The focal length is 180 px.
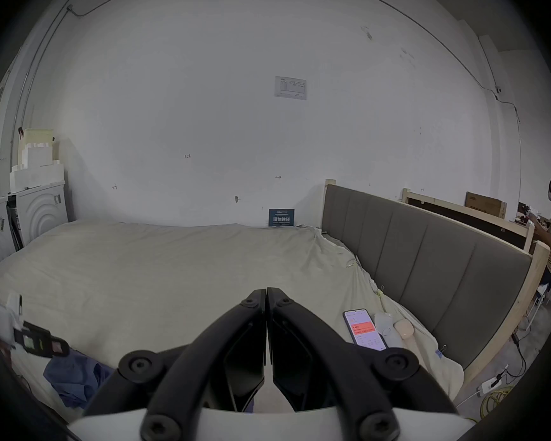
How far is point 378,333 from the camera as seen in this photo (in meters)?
0.37

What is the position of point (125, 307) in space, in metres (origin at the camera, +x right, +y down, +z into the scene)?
(-0.439, 0.266, 0.373)

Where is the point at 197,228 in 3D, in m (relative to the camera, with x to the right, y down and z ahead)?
(-0.487, 0.054, 1.061)

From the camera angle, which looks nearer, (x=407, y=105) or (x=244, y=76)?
(x=244, y=76)

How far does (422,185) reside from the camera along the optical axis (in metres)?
1.39

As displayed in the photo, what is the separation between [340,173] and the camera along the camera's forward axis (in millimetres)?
1231

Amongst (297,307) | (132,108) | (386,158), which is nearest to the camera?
(297,307)

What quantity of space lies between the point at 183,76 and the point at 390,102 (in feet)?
5.35

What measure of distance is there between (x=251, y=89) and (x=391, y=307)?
134.7 cm

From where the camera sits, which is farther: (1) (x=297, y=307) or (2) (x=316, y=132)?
(2) (x=316, y=132)

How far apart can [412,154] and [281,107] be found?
125.6 cm

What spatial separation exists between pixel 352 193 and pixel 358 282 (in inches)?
17.22

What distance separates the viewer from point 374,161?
124.1 centimetres

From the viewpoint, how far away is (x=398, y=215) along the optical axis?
20.24 inches

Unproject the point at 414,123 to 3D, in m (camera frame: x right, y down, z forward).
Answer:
(1.297, -0.877, 1.183)

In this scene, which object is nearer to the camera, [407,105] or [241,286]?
[241,286]

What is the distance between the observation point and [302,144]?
1.14m

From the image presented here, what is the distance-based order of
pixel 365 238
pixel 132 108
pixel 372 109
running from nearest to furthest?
pixel 365 238, pixel 132 108, pixel 372 109

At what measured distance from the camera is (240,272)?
0.66m

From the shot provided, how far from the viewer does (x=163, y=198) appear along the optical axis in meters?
1.09

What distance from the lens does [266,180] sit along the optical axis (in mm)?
1173

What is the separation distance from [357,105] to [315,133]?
43.8cm

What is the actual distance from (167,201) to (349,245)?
3.823ft
